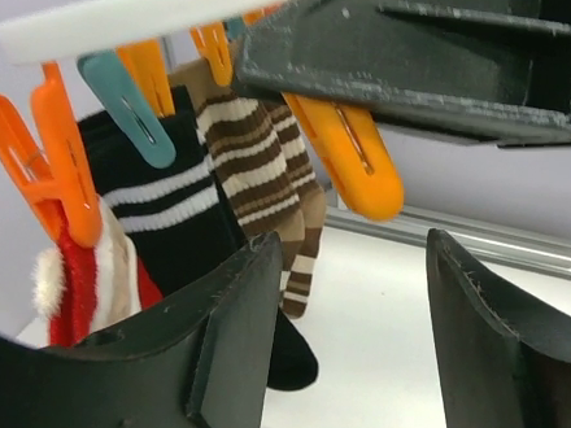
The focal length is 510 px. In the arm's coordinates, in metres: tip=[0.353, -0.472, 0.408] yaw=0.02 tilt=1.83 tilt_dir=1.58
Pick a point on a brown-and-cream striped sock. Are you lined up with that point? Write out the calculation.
Brown-and-cream striped sock: at (235, 126)
Where the gripper would land, going straight down: (351, 243)
Error right in the picture ≈ -0.088 m
Error up in the picture ≈ 0.211 m
Picture right, in the arm's axes = (cos(yaw), sin(yaw)) = (cos(0.02), sin(0.02)) = (1.000, 0.020)
Picture up, in the arm's axes = (-sin(yaw), cos(yaw)) = (-0.020, 1.000)
Move = error right * picture right + error up * picture up = -0.088 * (1.000, 0.020) + 0.211 * (-0.020, 1.000) = (-0.092, 0.209) m
New position = tip + move = (0.353, -0.472) + (-0.092, 0.209) = (0.261, -0.263) m
Distance to move = sqrt((-0.092)^2 + 0.209^2) = 0.228 m
Lined up (within 0.02 m)? 0.228 >= 0.02, so no
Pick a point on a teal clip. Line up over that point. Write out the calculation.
Teal clip: at (103, 70)
Where the gripper would land, going straight down: (351, 243)
Error right in the picture ≈ -0.102 m
Error up in the picture ≈ 0.084 m
Picture right, in the arm's axes = (cos(yaw), sin(yaw)) = (cos(0.02), sin(0.02)) = (1.000, 0.020)
Picture up, in the arm's axes = (-sin(yaw), cos(yaw)) = (-0.020, 1.000)
Move = error right * picture right + error up * picture up = -0.102 * (1.000, 0.020) + 0.084 * (-0.020, 1.000) = (-0.104, 0.082) m
New position = tip + move = (0.353, -0.472) + (-0.104, 0.082) = (0.249, -0.390) m
Distance to move = sqrt((-0.104)^2 + 0.082^2) = 0.132 m
Lined up before the move (within 0.02 m)? 0.132 >= 0.02, so no
